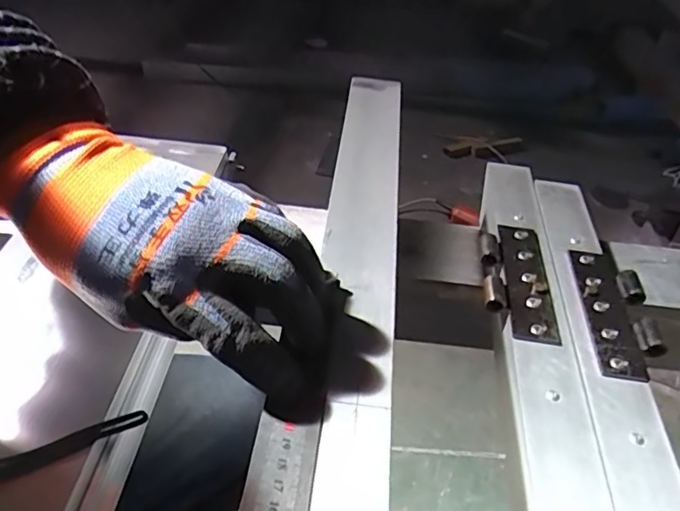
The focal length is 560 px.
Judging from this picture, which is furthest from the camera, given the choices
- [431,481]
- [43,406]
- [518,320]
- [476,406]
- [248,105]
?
[248,105]

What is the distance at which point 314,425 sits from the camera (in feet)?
0.88

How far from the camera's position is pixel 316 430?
26.6 cm

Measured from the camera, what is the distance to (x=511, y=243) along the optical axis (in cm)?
55.1

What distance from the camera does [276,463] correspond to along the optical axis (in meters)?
0.25

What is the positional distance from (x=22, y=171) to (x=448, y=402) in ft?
3.19

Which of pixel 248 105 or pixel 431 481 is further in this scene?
pixel 248 105

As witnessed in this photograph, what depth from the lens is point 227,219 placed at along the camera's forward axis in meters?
0.26

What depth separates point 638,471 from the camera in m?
0.38

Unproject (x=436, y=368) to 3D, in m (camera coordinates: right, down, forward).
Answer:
(0.201, 0.236, 1.161)

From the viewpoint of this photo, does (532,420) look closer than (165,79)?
Yes

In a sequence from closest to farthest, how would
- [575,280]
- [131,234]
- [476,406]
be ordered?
[131,234], [575,280], [476,406]

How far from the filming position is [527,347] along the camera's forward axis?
1.482ft

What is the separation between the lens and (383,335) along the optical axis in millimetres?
316

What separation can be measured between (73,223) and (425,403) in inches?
37.01

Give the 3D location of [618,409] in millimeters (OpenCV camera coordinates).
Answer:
(208, 115, 416)

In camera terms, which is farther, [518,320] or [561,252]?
[561,252]

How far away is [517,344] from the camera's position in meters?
0.46

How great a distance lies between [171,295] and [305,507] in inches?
4.25

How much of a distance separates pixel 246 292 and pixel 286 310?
0.96 inches

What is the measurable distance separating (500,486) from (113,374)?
0.79 meters

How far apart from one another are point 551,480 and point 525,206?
0.32 metres

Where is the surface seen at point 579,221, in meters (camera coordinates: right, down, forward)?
(0.258, -0.036, 0.599)
